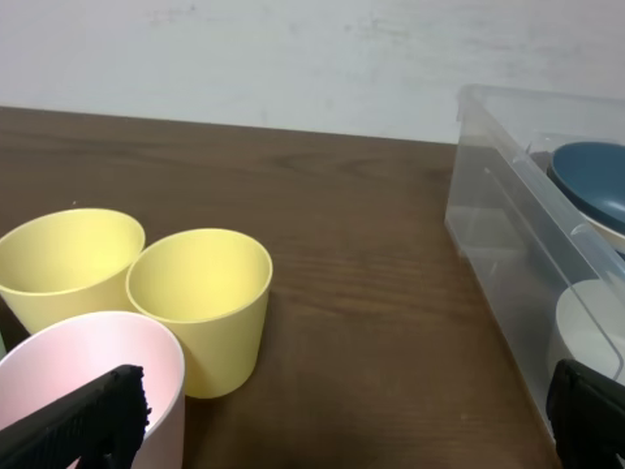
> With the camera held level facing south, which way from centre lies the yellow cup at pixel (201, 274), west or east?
East
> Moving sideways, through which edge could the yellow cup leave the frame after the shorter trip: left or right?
Left
